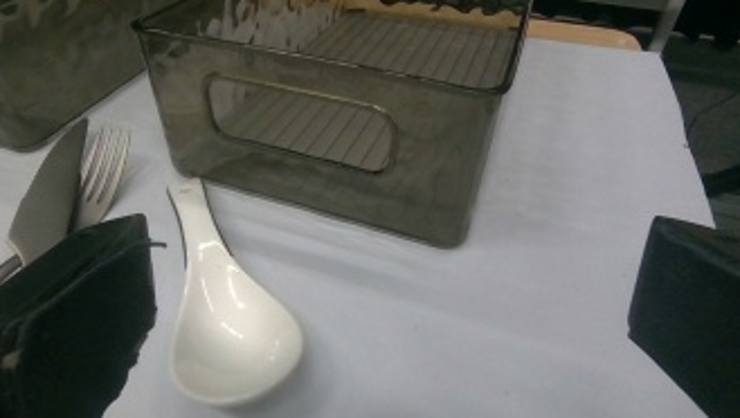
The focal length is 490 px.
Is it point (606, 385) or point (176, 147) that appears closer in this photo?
point (606, 385)

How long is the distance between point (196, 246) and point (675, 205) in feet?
0.74

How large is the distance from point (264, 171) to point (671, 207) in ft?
0.64

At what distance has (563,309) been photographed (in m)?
0.19

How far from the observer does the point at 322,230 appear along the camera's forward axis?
0.22m

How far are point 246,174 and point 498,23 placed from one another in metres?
0.27

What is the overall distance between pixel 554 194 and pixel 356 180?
0.345 ft

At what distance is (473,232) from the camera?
224 millimetres

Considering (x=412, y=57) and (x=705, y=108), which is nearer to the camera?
(x=412, y=57)

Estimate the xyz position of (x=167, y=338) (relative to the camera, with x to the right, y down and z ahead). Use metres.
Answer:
(-0.074, 0.048, 0.175)

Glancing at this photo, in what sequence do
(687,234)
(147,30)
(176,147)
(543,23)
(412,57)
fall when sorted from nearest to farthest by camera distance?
(687,234), (147,30), (176,147), (412,57), (543,23)

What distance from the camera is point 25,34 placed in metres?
0.23

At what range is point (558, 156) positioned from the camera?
0.27 meters

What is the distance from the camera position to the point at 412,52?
36.2cm

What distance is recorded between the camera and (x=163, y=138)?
0.27 metres

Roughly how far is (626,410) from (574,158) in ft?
0.47

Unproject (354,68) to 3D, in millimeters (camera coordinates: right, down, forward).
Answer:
(-6, -50, 172)

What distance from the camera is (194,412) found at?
0.16 m

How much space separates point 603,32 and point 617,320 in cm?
33.1

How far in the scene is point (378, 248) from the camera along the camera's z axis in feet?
0.70

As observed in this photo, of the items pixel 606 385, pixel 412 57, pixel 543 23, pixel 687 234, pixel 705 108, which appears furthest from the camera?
pixel 705 108

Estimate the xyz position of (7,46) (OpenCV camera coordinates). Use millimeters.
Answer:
(-176, -79, 225)

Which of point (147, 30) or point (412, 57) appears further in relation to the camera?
point (412, 57)
